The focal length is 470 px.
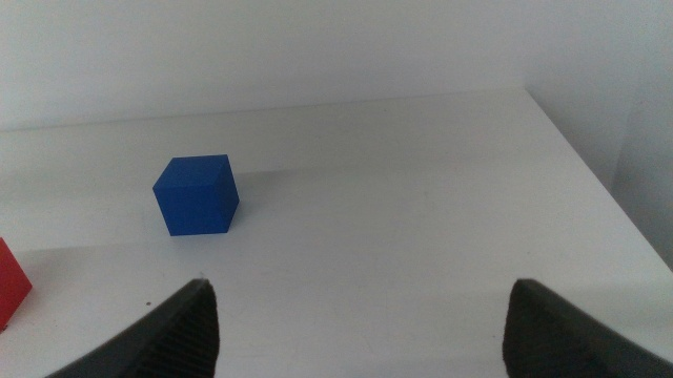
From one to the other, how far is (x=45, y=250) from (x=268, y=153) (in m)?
0.233

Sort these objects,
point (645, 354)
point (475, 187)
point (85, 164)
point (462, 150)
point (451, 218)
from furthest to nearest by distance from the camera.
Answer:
point (85, 164)
point (462, 150)
point (475, 187)
point (451, 218)
point (645, 354)

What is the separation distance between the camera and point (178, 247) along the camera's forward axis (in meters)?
0.405

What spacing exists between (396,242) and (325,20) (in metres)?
0.331

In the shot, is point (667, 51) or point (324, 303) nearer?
point (324, 303)

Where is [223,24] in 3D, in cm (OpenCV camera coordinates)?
(-14.2, -20.5, 59.9)

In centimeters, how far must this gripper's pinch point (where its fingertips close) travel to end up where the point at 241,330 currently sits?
22.4

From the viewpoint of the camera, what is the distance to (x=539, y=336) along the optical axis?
3.94 inches

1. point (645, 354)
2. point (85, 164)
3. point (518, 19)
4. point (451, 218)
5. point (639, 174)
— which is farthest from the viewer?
point (639, 174)

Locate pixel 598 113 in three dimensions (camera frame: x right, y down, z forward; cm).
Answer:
(35.5, -10.1, 64.9)

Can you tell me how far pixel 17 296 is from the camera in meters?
0.358

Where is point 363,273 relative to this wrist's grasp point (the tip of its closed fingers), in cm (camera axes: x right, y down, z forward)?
(1.3, 3.3, 23.9)

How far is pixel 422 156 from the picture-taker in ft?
1.649

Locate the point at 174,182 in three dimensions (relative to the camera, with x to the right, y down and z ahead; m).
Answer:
(-0.136, -0.005, 0.397)

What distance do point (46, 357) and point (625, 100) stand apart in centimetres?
69.6

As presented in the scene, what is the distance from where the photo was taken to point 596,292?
0.317 metres

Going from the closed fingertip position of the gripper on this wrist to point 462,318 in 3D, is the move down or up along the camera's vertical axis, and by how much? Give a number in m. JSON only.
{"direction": "down", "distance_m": 0.053}

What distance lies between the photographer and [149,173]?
521mm

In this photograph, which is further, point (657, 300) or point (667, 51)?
point (667, 51)

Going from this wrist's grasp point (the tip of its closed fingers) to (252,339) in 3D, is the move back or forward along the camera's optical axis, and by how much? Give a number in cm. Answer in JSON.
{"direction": "forward", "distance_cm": 19.5}

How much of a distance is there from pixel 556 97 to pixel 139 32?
0.551 meters

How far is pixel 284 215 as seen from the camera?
431 millimetres

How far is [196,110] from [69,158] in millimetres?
172

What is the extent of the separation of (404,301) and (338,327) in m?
0.050

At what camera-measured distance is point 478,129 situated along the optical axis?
0.543 metres

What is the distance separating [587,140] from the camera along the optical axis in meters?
0.671

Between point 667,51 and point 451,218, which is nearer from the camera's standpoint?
point 451,218
